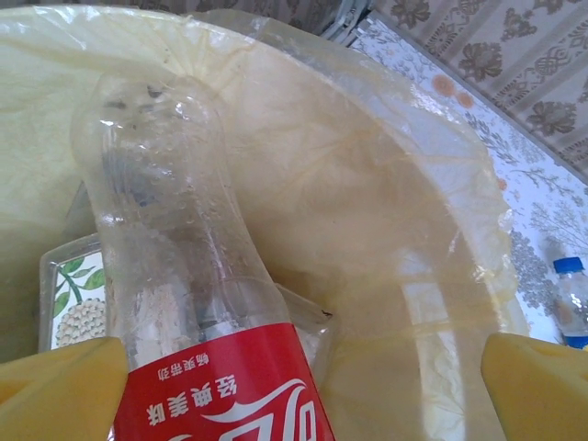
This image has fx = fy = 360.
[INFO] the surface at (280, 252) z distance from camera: 10.8 in
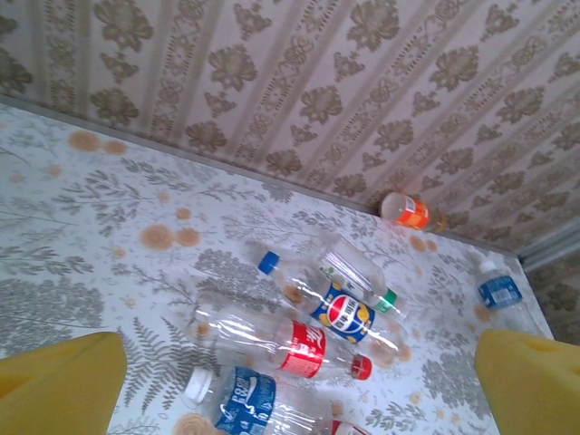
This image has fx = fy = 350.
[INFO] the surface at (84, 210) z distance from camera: 17.6 in
